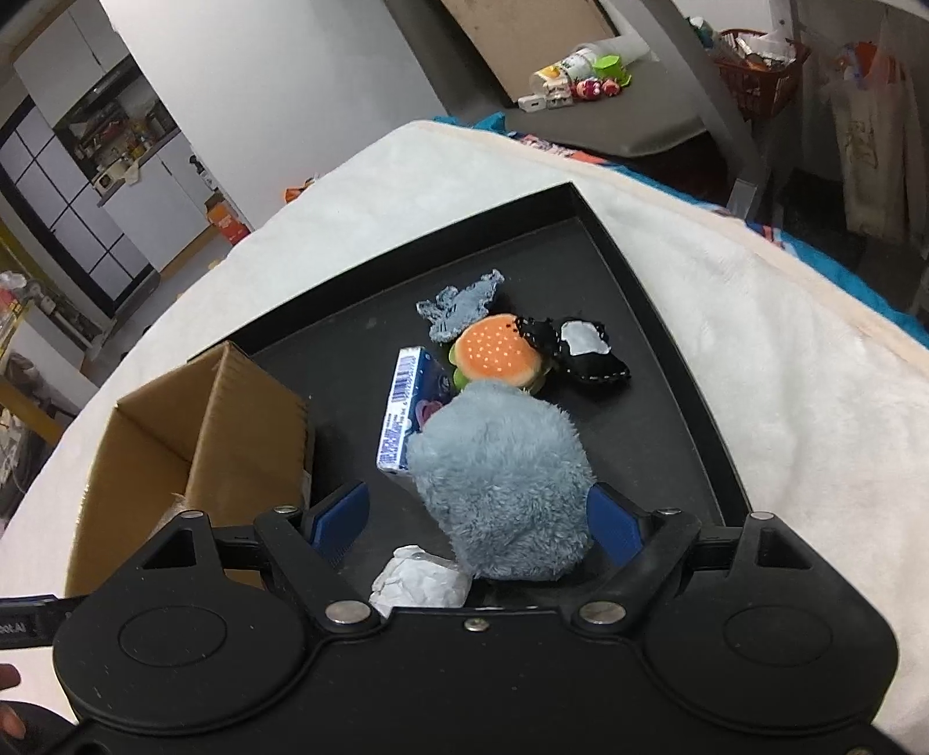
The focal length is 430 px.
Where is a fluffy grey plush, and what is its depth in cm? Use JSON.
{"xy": [498, 462], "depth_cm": 15.4}
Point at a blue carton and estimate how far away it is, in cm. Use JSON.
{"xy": [421, 389], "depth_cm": 22.3}
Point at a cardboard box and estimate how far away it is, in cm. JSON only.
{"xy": [214, 434], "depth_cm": 19.6}
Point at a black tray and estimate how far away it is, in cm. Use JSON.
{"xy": [650, 436], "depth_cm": 21.1}
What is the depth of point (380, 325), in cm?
33.2
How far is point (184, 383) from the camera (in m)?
0.239
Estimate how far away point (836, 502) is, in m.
0.146
